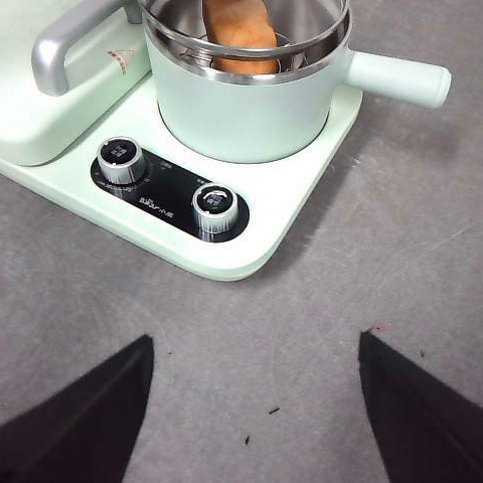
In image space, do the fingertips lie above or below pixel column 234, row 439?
Above
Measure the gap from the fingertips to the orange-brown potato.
287 millimeters
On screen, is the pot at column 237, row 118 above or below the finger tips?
Above
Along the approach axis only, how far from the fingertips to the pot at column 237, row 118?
236 millimeters
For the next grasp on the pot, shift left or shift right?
Left
